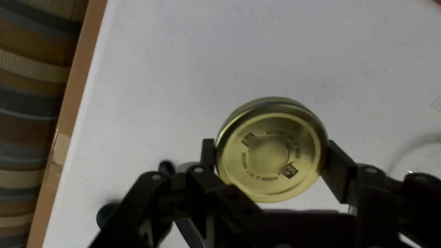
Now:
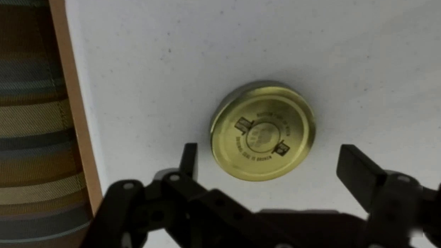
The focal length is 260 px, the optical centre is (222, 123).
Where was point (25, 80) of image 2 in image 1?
out of view
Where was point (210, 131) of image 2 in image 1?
moved
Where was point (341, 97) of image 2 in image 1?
[308, 83]
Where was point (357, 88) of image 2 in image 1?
[322, 81]
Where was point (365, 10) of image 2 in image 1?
[349, 22]
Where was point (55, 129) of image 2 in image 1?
[62, 14]
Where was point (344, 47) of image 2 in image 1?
[325, 44]
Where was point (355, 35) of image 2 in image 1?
[336, 39]
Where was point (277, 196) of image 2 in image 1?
hidden
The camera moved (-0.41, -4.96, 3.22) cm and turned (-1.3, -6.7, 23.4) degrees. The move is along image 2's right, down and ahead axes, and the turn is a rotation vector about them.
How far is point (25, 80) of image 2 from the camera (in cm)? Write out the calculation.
In image 1: out of view, so can't triangulate
Depth ≈ 19.8 cm
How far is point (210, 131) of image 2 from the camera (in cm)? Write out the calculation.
In image 1: it moved, so can't triangulate
Depth ≈ 16.2 cm
